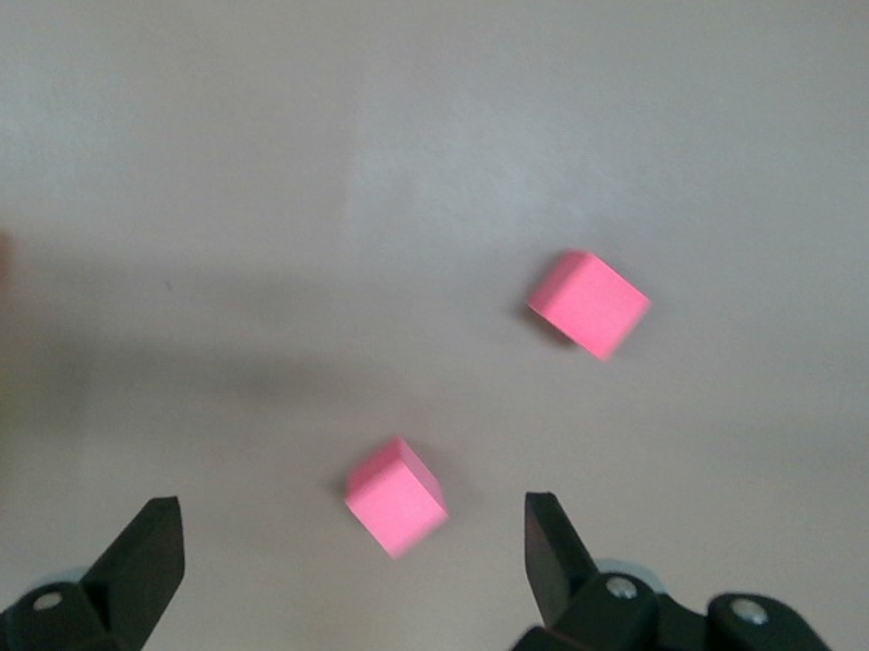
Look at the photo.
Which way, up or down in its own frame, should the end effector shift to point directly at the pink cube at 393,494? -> down
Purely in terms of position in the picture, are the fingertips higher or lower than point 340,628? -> higher
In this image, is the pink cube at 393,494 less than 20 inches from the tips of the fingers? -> yes
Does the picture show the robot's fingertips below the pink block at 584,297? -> yes
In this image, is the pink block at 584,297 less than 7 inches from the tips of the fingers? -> no
